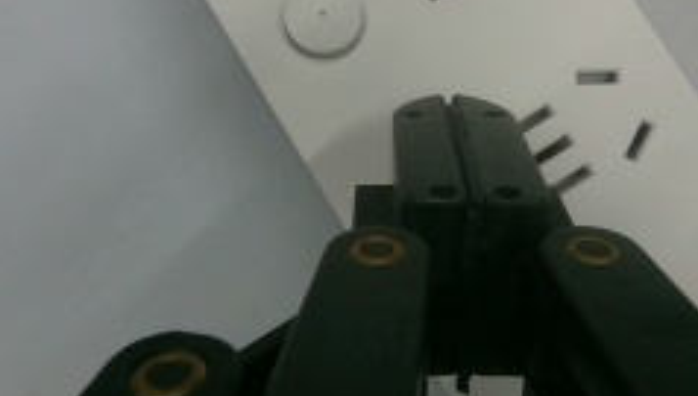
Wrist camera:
What's the depth to the surface at 256,283 (centimetres)? Roughly is fine. Format: JSON
=> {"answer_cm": 15}
Tell me if the white power strip at 546,19 is beyond 20cm from the camera. Format: JSON
=> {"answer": false}
Which is more close to camera, the surface at 514,104 or the surface at 180,247? Format: JSON
=> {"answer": "surface at 514,104"}
